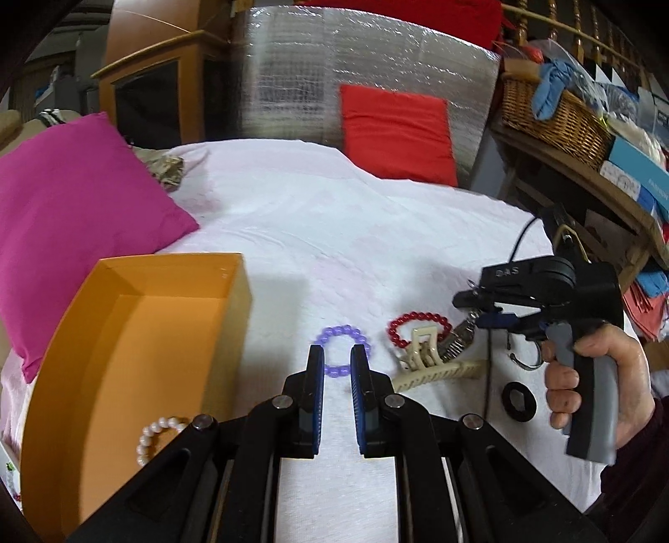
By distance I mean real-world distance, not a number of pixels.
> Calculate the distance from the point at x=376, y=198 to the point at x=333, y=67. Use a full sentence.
The point at x=333, y=67 lies at a distance from the point at x=376, y=198 of about 25.3 inches.
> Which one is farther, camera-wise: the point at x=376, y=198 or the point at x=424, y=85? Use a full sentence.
Of the point at x=376, y=198 and the point at x=424, y=85, the more distant from the viewpoint is the point at x=424, y=85.
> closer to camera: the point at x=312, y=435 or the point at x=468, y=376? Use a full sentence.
Comparing how far the point at x=312, y=435 and the point at x=468, y=376 are from the camera, the nearer is the point at x=312, y=435.
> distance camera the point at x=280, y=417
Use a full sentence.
The camera sees the point at x=280, y=417 at a depth of 2.6 inches.
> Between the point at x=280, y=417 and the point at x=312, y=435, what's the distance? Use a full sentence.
The vector from the point at x=280, y=417 to the point at x=312, y=435 has a length of 0.4 inches.
